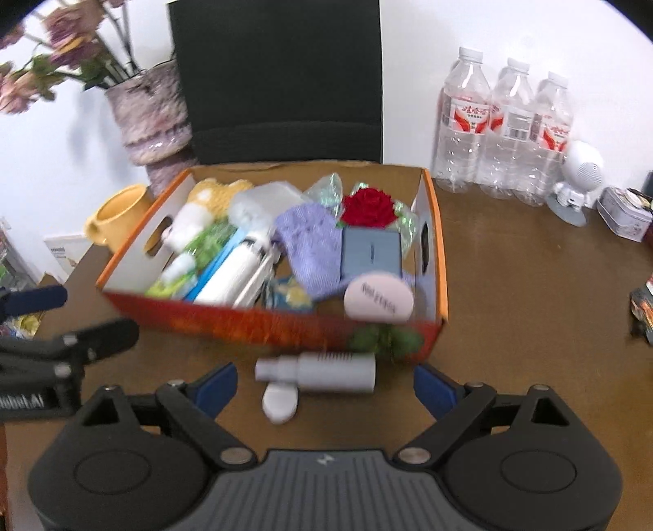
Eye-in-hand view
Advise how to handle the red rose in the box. Grip it gently, without crushing the petals.
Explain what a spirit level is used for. A spirit level is used to check whether a surface is perfectly horizontal or vertical.
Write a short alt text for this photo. A robot gripper faces an open box of assorted small items on a brown table.
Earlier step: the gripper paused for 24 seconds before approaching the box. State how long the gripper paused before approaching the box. 24 seconds
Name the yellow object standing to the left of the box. It is a yellow mug.
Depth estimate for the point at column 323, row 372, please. 23 centimetres.
